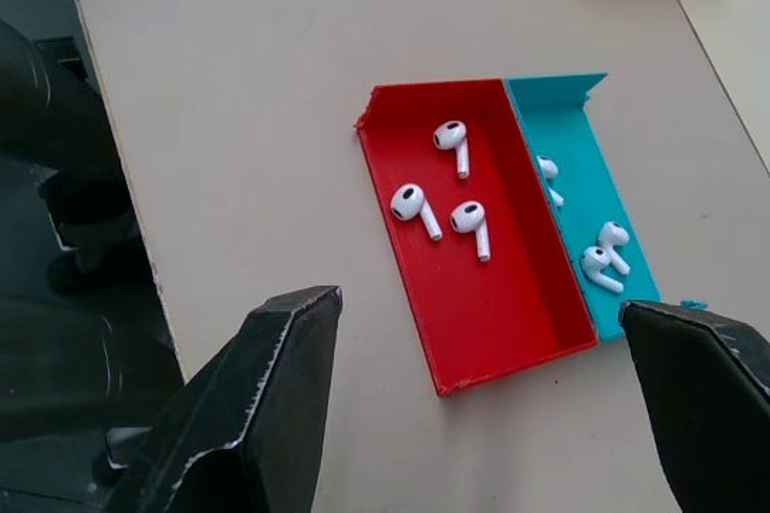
Question: Let's figure out how wide the red tray seen at <505, 316> is. Answer in cm.
Answer: 8.1 cm.

Question: how long is the red tray seen at <505, 316> actually, not in the image
Answer in cm.
Answer: 15.1 cm.

Question: From the camera's point of view, which is nearer: the teal tray seen at <549, 103> or the red tray seen at <505, 316>?
Answer: The red tray.

Question: Between the teal tray seen at <549, 103> and the red tray seen at <505, 316>, how far is it? Answer in cm.
Answer: 13.8 cm.

